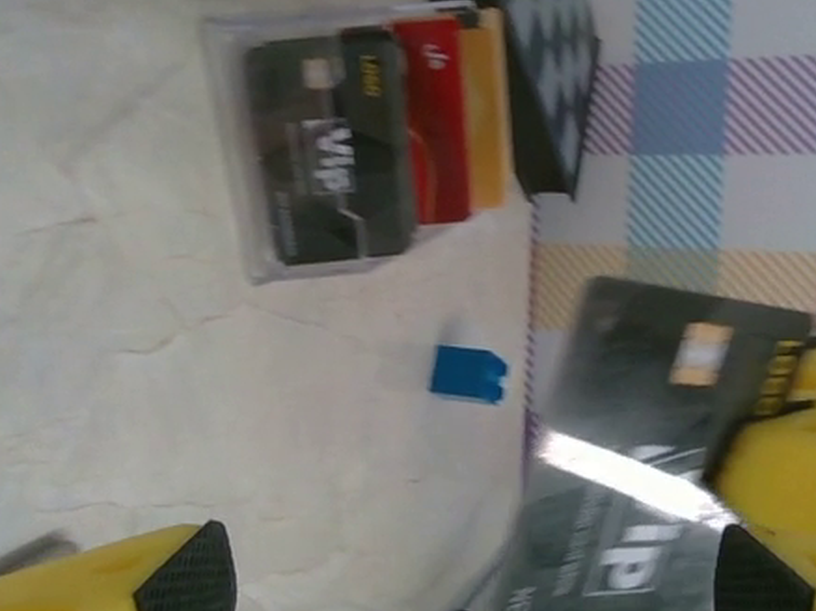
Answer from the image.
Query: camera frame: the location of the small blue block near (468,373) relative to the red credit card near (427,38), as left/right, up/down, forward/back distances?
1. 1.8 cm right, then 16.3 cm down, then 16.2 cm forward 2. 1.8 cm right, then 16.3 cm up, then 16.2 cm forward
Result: 1
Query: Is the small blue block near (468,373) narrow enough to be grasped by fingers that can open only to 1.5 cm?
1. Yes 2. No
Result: 2
